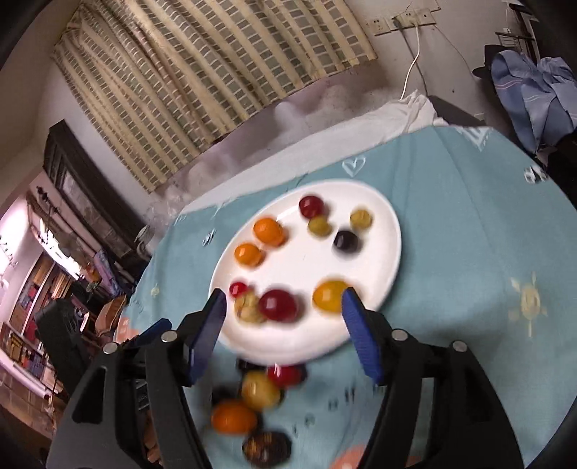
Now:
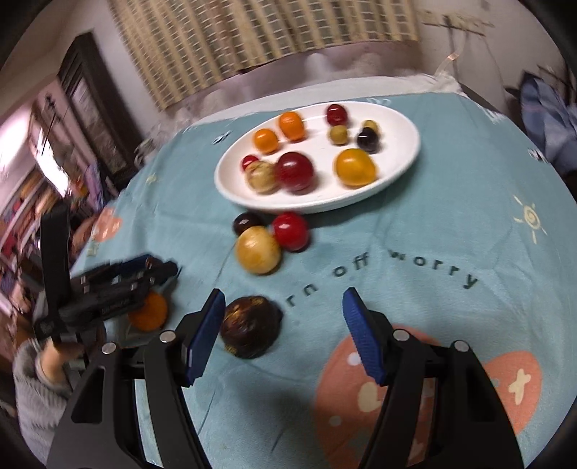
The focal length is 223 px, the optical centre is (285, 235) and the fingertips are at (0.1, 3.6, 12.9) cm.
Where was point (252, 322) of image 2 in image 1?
[266, 455]
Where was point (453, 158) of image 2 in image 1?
[442, 238]
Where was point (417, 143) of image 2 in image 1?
[398, 239]
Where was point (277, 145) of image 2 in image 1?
[261, 255]
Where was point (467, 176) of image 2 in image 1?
[459, 263]
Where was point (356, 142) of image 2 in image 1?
[335, 245]
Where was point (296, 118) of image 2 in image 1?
[272, 224]
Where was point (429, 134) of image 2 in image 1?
[413, 203]
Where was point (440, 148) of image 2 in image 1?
[427, 222]
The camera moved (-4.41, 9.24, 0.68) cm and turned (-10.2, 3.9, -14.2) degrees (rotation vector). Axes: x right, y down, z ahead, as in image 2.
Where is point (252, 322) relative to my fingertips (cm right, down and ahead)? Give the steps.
Match in image 1: (266, 455)
Lens distortion: too large to triangulate
Estimated depth ≈ 13.6 cm
Right of the camera ≈ -2.2 cm
Down from the camera ≈ 5.7 cm
From the fingertips = (right, down, depth) - fingertips = (-2.2, 5.7, 13.6) - (0.1, 3.6, 12.9) = (-2.3, 2.1, 0.7) cm
Would closing now pinch that exact spot? no
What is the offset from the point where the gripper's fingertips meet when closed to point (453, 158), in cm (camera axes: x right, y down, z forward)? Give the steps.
Match in image 1: (442, 238)
Lens distortion: too large to triangulate
Estimated depth ≈ 18.0 cm
Right of the camera ≈ 18.3 cm
Down from the camera ≈ -8.4 cm
From the fingertips = (right, down, depth) - fingertips = (18.3, -8.4, 18.0) - (0.1, 3.6, 12.9) = (18.2, -12.0, 5.1) cm
Would closing now pinch that exact spot? no
